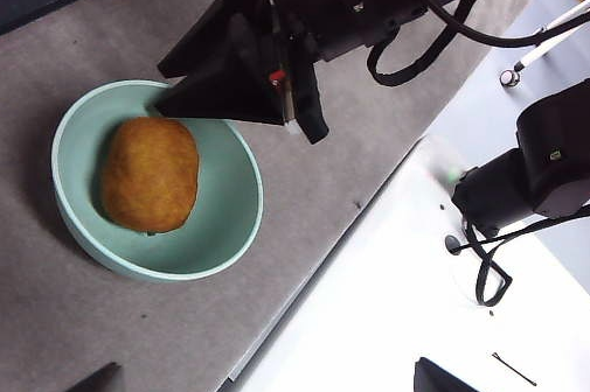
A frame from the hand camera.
Tell me if the golden fruit seen at column 150, row 175 would slide into a 100 millimetres opening without touching the sides. Yes.
Estimate the true distance between the bowl seen at column 227, row 218 and the golden fruit seen at column 150, row 175. (Unit: mm) ~60 millimetres.
